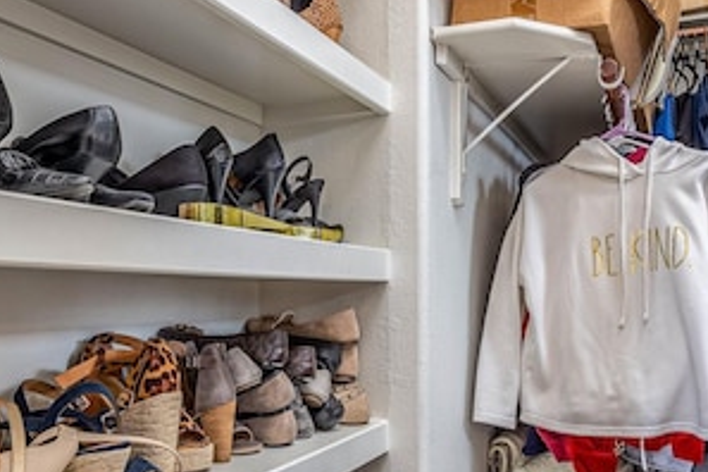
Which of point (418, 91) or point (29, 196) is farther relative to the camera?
point (418, 91)

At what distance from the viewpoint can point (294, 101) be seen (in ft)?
4.57

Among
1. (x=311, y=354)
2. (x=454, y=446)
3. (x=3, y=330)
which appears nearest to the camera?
(x=3, y=330)

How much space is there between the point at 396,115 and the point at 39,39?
606 mm

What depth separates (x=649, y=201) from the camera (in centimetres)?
144

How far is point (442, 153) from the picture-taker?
141cm

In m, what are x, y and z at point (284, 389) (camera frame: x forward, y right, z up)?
(1.07, -0.10, -0.23)

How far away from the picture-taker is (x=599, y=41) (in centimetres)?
131

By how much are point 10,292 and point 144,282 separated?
24cm

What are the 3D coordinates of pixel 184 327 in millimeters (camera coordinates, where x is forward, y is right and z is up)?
(1141, -269, -149)

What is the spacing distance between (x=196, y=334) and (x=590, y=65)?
902mm

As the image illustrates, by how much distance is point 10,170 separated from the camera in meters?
0.69

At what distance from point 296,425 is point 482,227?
2.58 feet

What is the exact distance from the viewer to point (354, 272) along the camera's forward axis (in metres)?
1.18

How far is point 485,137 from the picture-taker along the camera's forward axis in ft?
5.22

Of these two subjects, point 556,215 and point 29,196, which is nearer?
point 29,196

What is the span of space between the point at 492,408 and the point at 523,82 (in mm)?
705

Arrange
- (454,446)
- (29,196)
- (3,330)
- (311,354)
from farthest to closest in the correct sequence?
1. (454,446)
2. (311,354)
3. (3,330)
4. (29,196)

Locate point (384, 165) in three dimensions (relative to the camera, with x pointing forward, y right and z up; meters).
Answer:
(1.33, 0.06, 0.12)

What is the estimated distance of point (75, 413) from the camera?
810mm

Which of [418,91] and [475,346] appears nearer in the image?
[418,91]

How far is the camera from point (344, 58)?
3.89 ft

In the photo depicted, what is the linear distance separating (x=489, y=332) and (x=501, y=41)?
0.60 metres
